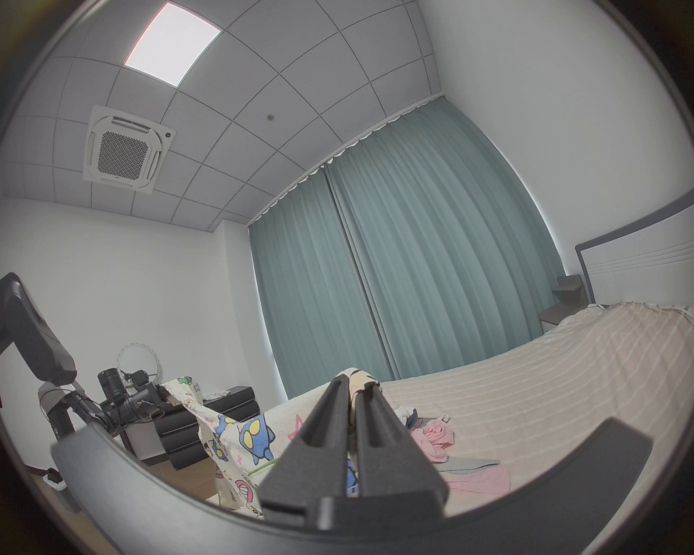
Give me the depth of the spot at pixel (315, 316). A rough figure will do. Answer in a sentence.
I'd estimate 2.1m.
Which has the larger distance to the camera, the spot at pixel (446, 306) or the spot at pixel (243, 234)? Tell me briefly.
Probably the spot at pixel (243, 234).
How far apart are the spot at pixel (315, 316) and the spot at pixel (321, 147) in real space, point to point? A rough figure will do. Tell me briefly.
roughly 2.0m
